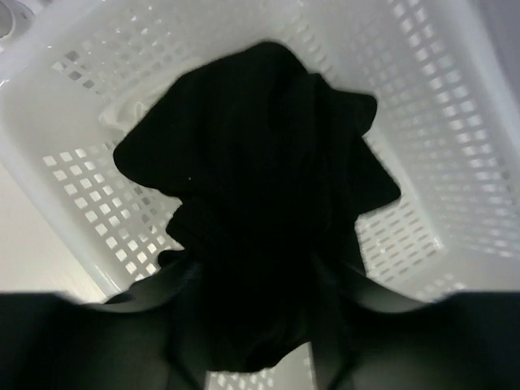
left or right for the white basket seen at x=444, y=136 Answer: Going by the photo, right.
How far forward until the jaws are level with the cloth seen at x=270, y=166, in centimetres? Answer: Looks like 2.3 centimetres.
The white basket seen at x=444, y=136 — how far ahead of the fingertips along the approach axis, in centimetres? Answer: 10.2 centimetres more.
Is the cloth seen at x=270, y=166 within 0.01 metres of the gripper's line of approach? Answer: no
